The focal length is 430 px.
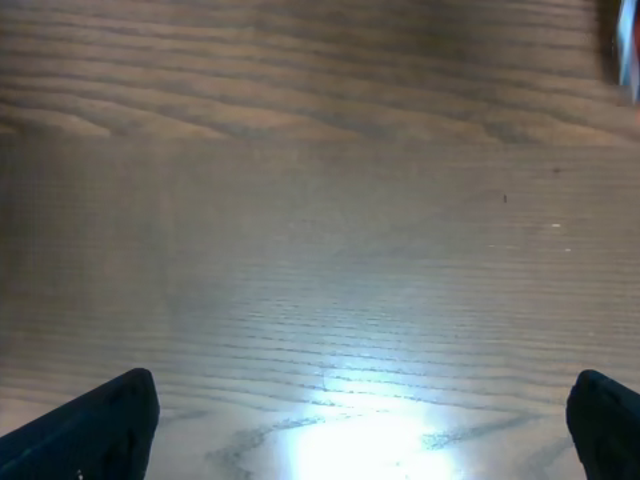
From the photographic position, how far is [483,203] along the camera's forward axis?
0.891 feet

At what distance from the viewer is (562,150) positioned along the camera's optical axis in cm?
26.6

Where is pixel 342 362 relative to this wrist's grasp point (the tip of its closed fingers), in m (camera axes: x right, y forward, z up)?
(0.007, 0.190, -0.046)

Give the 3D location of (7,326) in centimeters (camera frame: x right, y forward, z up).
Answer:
(-20.4, 30.2, -5.6)

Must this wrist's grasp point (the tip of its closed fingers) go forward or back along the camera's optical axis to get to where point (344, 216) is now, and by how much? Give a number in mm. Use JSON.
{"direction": "forward", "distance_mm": 185}

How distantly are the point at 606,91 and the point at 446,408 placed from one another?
232 mm

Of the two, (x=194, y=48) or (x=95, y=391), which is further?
(x=194, y=48)

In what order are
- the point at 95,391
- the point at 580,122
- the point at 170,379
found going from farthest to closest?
the point at 170,379 > the point at 580,122 > the point at 95,391

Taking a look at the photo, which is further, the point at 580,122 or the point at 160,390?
the point at 160,390

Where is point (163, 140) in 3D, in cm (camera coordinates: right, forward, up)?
(-9.9, 28.5, 6.3)

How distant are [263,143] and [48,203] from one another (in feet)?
0.473

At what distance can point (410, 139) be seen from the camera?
27.3 cm

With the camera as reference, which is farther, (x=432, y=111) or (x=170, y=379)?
(x=170, y=379)

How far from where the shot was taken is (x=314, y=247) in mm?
282

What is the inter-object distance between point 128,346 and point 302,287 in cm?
12.1

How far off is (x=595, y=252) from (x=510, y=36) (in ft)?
0.494

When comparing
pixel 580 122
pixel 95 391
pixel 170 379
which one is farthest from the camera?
pixel 170 379

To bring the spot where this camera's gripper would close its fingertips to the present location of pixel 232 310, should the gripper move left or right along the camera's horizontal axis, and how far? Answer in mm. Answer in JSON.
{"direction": "left", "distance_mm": 64}

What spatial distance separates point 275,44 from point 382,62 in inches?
2.68

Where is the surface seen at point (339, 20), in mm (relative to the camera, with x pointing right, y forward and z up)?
(13, 272, 138)

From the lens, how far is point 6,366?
0.303 meters

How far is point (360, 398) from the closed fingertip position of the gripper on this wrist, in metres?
0.204

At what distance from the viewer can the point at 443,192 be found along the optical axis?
0.273 metres

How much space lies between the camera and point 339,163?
0.277 metres

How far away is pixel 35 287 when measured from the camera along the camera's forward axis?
298mm

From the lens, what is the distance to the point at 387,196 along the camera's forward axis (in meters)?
0.276
